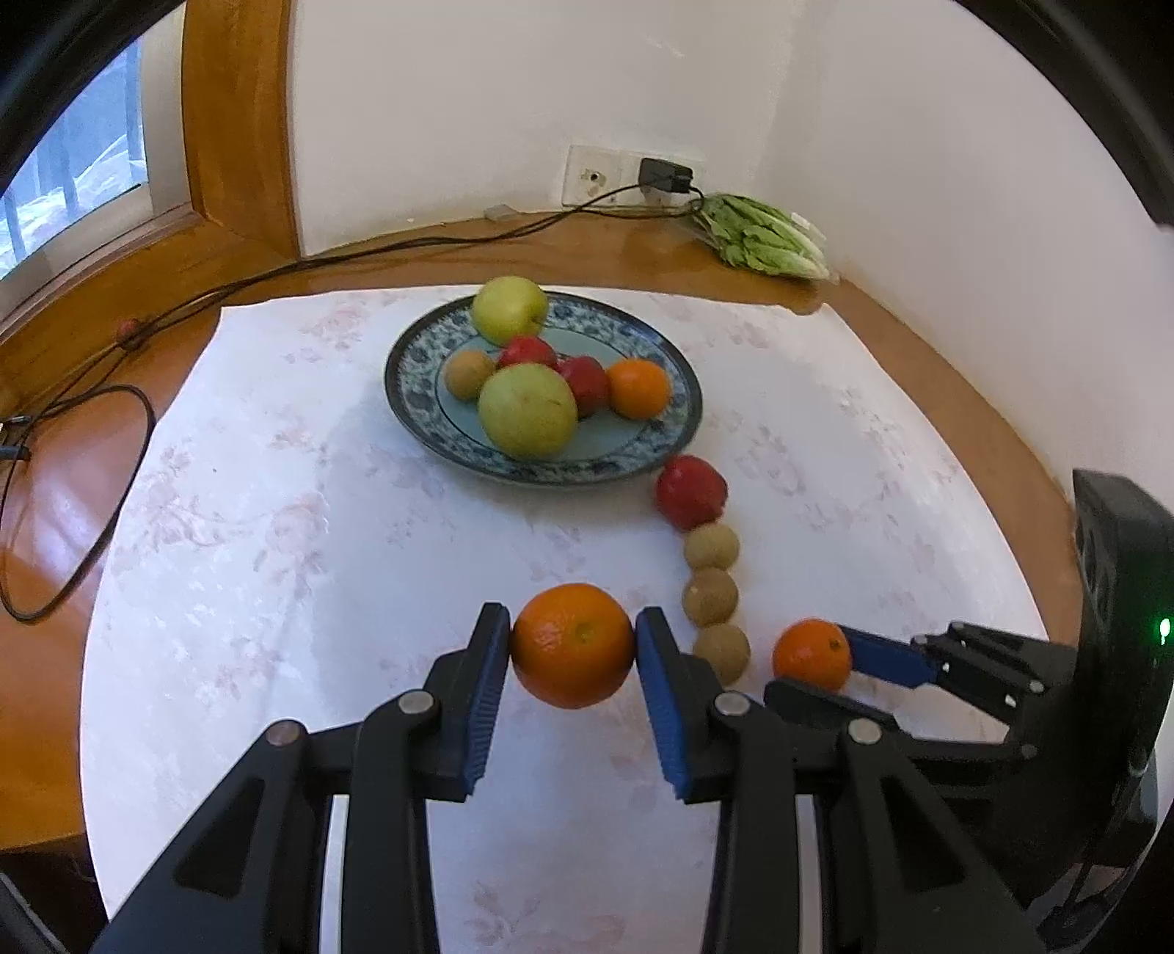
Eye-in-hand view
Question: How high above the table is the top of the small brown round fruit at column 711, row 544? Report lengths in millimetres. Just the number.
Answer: 21

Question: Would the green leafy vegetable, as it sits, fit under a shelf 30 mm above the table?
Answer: no

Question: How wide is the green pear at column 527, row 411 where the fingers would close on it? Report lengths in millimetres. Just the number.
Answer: 42

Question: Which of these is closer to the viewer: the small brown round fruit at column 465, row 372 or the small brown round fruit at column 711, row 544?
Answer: small brown round fruit at column 711, row 544

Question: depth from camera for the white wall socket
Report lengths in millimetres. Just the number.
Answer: 473

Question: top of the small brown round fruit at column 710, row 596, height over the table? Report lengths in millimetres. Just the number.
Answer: 19

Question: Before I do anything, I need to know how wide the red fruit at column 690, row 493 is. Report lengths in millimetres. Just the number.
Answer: 32

